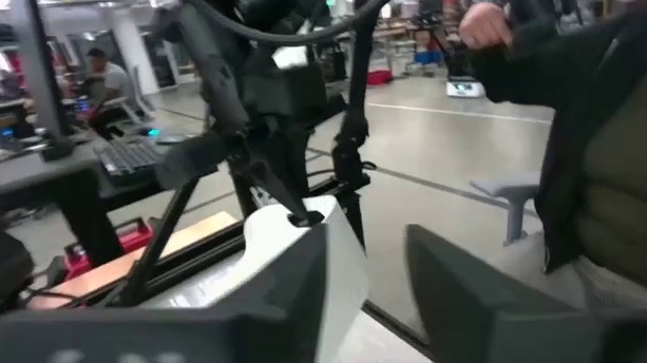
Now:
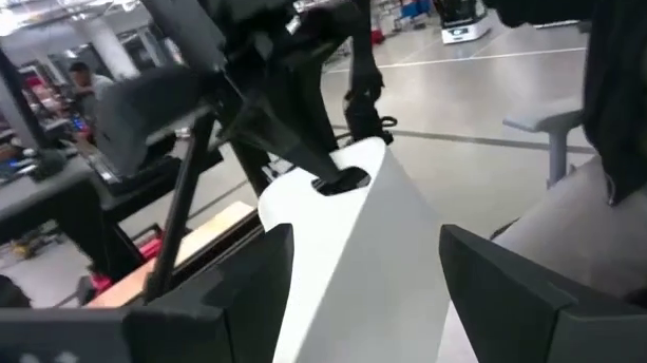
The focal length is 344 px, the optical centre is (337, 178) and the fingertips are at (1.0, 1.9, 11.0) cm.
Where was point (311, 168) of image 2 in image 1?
[289, 206]
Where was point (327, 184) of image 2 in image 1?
[298, 218]
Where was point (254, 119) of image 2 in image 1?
[257, 167]
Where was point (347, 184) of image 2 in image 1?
[311, 221]
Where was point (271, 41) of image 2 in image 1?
[278, 124]
